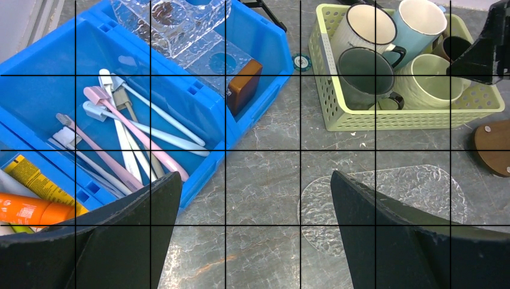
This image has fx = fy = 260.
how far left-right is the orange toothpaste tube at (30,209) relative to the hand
Something like 23.6 cm to the left.
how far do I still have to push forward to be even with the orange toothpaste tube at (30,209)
4.0 cm from the fingertips.
